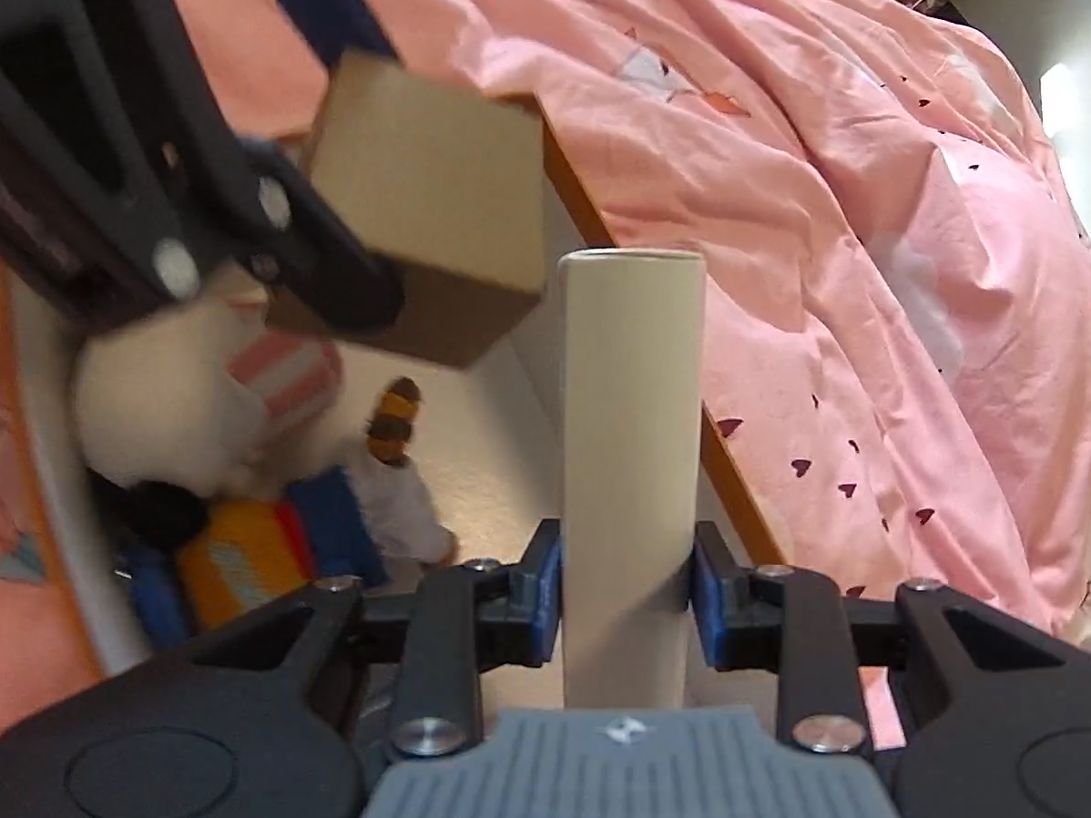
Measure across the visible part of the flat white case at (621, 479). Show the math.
True size ≈ 2.4 cm
Edge pixels: (562, 479), (698, 479)
Size in pixels = 698 - 562 = 136 px
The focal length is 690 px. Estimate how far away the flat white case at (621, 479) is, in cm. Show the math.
Distance from the camera = focal length * true size / size in pixels = 690 * 2.4 / 136 = 12.2 cm
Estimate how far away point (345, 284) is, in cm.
12.6
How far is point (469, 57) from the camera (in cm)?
33.7
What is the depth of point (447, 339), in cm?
16.6
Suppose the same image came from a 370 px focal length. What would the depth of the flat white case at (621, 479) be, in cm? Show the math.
Distance from the camera = focal length * true size / size in pixels = 370 * 2.4 / 136 = 6.5 cm
